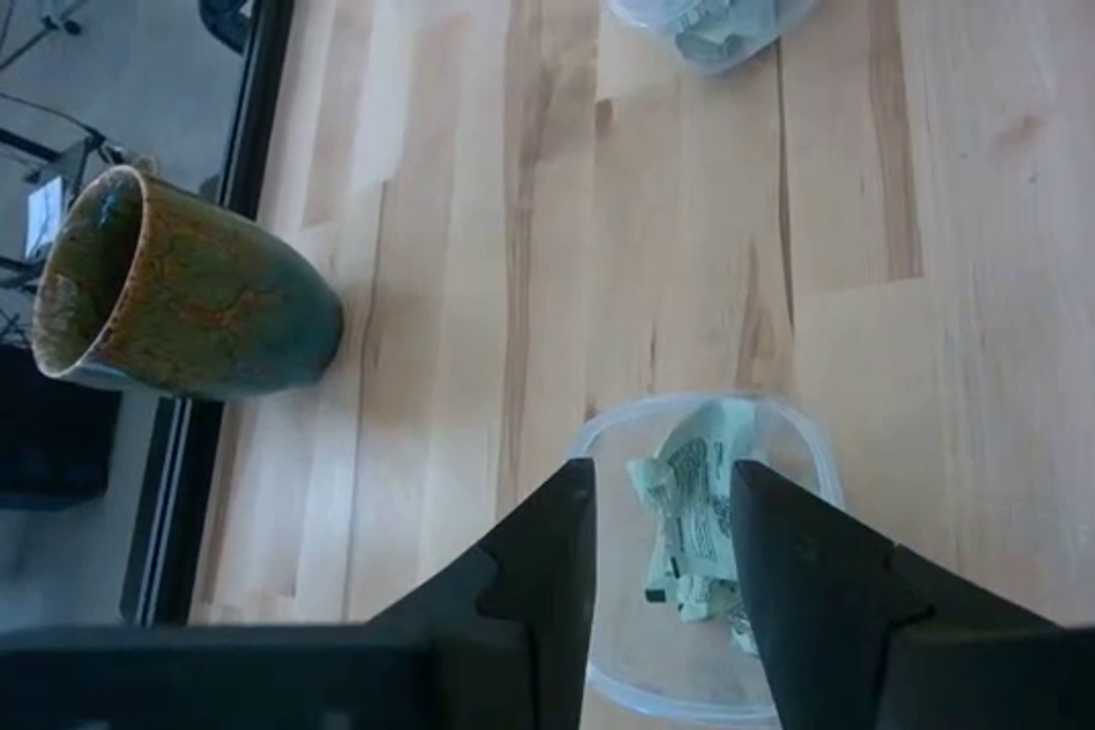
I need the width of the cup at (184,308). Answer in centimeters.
roughly 8.6 centimeters
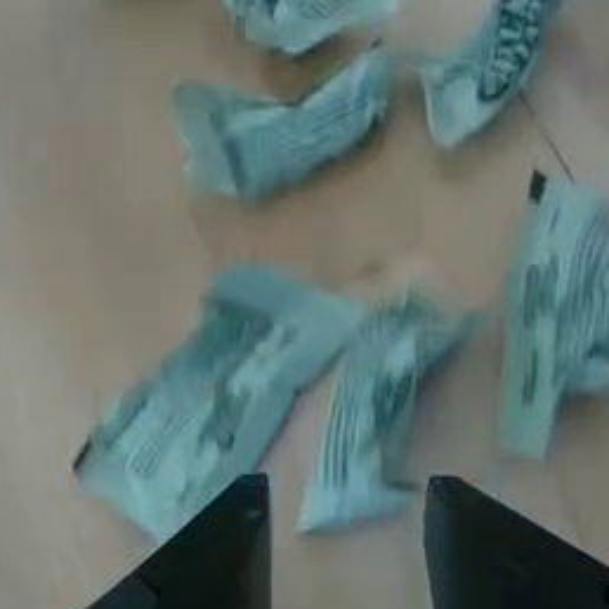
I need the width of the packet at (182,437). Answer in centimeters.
roughly 2.7 centimeters
